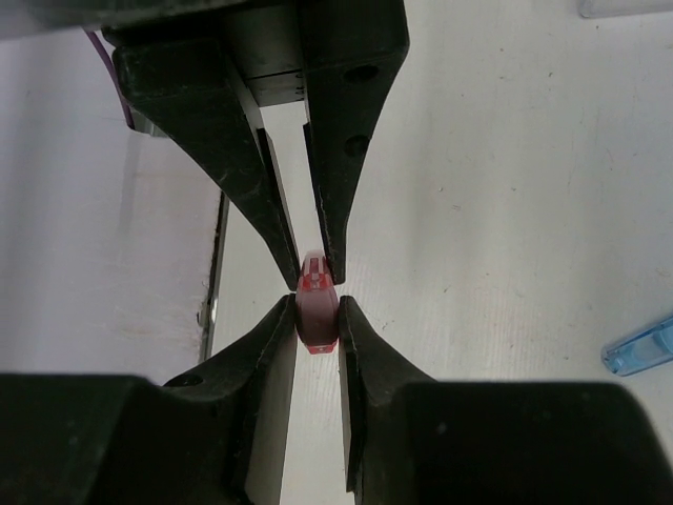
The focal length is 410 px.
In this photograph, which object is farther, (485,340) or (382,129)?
(382,129)

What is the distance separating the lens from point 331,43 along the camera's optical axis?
8.4 cm

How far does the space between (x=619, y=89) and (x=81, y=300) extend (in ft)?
1.709

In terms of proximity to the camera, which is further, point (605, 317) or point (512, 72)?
point (512, 72)

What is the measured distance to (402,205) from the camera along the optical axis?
0.343m

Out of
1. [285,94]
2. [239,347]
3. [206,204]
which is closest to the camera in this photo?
[239,347]

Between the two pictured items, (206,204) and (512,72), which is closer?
(512,72)

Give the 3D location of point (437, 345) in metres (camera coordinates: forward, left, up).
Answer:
(0.328, -0.080, -0.069)

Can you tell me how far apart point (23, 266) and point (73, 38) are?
26.1 cm

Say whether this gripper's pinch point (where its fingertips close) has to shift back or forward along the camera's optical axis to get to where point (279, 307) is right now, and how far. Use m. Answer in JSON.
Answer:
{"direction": "back", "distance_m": 0.020}

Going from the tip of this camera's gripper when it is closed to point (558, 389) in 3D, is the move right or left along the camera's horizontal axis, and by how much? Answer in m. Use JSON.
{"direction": "right", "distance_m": 0.025}

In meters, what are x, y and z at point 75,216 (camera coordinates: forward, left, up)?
(0.436, 0.279, 0.045)

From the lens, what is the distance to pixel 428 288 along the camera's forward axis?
1.092 ft

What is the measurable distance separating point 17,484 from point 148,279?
407 mm

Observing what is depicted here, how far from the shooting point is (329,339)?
13.4 centimetres

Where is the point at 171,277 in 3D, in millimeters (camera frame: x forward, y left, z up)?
(395, 159, -18)

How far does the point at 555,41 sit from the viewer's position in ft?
1.054

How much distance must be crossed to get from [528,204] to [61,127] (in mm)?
484

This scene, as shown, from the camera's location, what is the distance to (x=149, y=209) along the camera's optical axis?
0.409 m

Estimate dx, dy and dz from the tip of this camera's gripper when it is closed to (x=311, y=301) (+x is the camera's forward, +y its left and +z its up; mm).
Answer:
(-18, 2, 3)

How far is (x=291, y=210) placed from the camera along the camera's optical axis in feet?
1.210

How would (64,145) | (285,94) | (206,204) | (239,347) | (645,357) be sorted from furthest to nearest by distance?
(64,145)
(206,204)
(645,357)
(285,94)
(239,347)

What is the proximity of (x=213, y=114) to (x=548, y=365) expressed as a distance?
0.996 feet

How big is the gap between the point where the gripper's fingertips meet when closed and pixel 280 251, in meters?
0.026

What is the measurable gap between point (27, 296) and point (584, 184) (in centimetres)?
55.0

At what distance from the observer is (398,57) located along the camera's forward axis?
8.8cm

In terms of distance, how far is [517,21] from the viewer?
33.0cm
